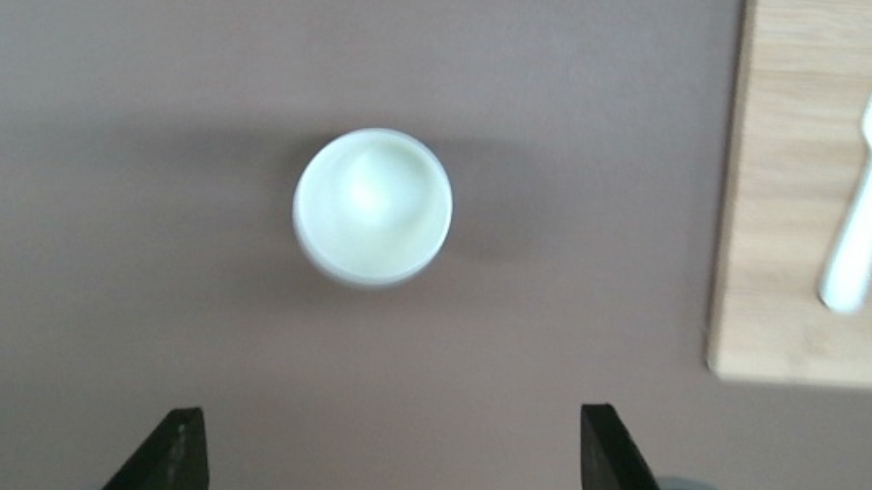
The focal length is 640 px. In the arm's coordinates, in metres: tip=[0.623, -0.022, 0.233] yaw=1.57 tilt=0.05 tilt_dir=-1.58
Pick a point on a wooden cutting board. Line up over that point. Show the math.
Wooden cutting board: at (820, 40)
Where the gripper would land: (428, 250)
Gap right in the image ~ 0.222 m
Gap up in the image ~ 0.114 m
Image right, in the arm's axes = (cos(yaw), sin(yaw)) = (cos(1.57), sin(1.57)) = (0.001, 1.000)
Image up, in the arm's axes = (-sin(yaw), cos(yaw)) = (-1.000, 0.001)
Move = gap right * image right + gap up * image up = 0.222 * (0.001, 1.000) + 0.114 * (-1.000, 0.001) = (-0.114, 0.222) m
New position = tip + move = (0.623, -0.022) + (-0.114, 0.222) = (0.509, 0.200) m
Distance to move = sqrt((-0.114)**2 + 0.222**2) = 0.250 m
Lined up already (within 0.02 m)? 0.250 >= 0.02, so no
